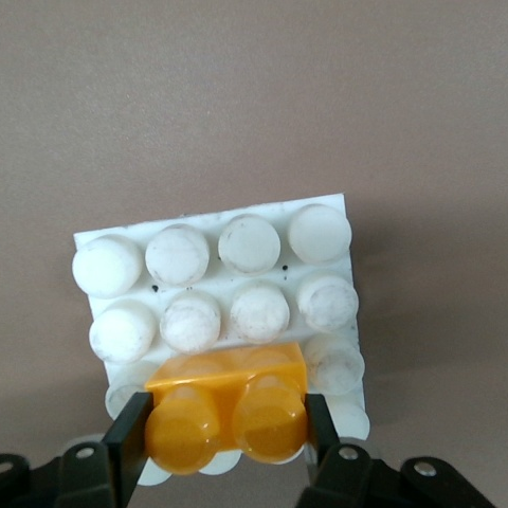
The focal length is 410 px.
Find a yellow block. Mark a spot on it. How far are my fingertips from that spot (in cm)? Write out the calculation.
Where the fingertips would meet: at (228, 413), depth ≈ 16.4 cm
Yellow block: at (228, 399), depth ≈ 15.8 cm
Forward = object depth - fingertip depth = 15.8 - 16.4 = -0.6 cm
Right of the fingertips ≈ 0.0 cm
Down from the fingertips ≈ -0.8 cm
Total distance = √(forward² + right² + down²) = √((-0.6)² + 0.0² + (-0.8)²) = 1.0 cm
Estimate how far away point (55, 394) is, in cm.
21.2
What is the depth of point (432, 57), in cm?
19.0
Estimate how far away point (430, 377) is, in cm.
22.1
